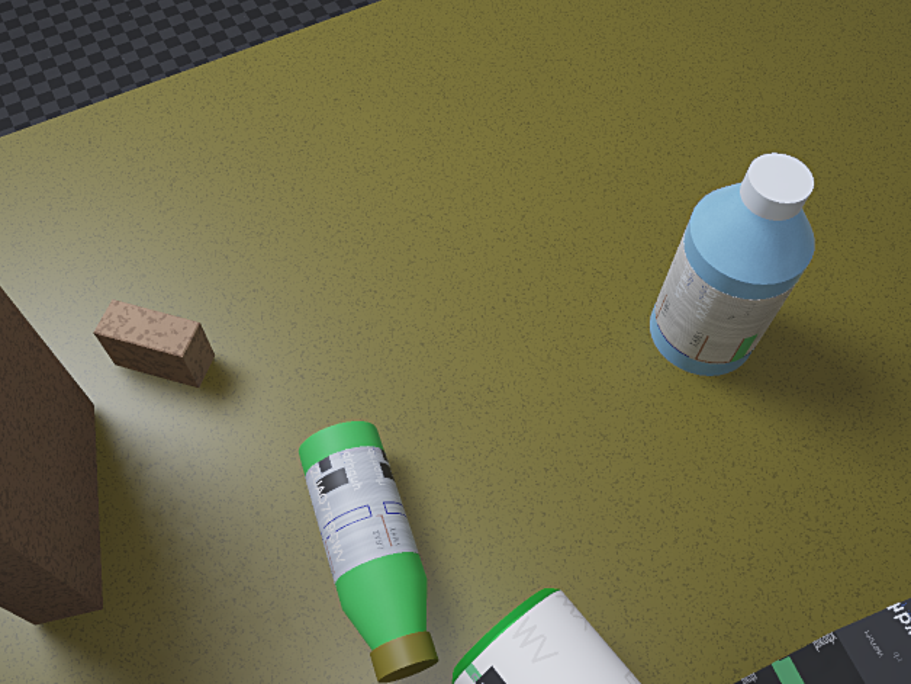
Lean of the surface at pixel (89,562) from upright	0°
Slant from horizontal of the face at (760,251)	56°
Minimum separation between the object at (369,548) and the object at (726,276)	7 inches
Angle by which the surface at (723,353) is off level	90°
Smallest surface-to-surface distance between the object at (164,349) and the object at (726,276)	10 inches
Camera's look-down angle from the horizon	60°
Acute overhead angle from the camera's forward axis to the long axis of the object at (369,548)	21°
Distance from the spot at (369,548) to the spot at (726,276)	9 inches
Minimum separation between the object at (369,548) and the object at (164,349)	3 inches
